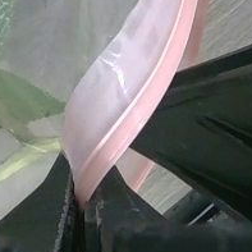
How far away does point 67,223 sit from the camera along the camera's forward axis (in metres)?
0.091

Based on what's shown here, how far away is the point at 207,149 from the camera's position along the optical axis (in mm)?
179

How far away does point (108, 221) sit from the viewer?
0.289ft

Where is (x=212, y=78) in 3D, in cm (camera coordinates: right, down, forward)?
(2.9, -1.6, 16.9)

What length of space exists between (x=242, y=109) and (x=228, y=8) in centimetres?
25.8

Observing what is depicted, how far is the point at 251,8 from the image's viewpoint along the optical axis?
0.420 meters

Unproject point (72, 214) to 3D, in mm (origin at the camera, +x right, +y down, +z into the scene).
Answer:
(-11, 18, 105)

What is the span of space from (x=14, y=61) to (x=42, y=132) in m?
0.051

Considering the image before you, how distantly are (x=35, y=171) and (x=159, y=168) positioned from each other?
0.114 m

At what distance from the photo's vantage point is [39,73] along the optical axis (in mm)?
331

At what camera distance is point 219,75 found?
6.65 inches

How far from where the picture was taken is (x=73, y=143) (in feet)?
0.393

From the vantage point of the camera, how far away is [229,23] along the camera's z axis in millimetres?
412

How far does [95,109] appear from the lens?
118mm

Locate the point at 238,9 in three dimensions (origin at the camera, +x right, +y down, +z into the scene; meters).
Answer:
(0.092, -0.096, 0.412)
